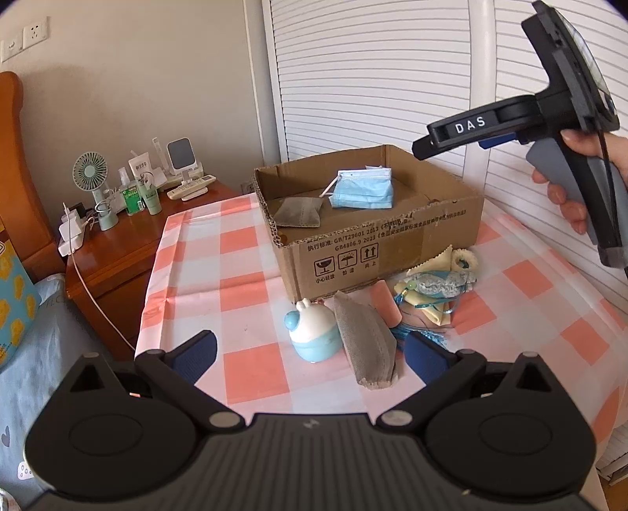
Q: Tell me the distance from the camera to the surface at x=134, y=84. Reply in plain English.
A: Roughly 0.657 m from the viewpoint.
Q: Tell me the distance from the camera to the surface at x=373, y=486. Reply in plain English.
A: Roughly 0.040 m from the viewpoint.
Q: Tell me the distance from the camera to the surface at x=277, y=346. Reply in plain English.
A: Roughly 0.268 m from the viewpoint.
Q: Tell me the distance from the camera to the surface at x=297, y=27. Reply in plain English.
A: Roughly 0.682 m from the viewpoint.
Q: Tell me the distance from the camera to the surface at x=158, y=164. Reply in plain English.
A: Roughly 0.824 m from the viewpoint.
